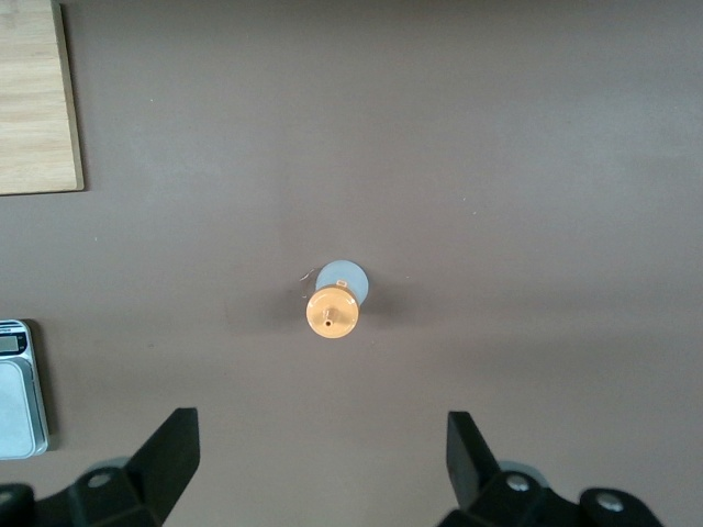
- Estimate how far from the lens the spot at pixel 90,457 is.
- ~63.5 cm.
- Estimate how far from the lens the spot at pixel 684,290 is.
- ~57.3 cm.
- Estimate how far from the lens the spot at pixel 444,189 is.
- ~56.6 cm.
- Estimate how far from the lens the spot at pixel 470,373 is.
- ~59.9 cm.
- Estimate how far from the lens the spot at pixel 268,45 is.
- ~54.9 cm.
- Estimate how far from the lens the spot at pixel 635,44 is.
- ~53.4 cm.
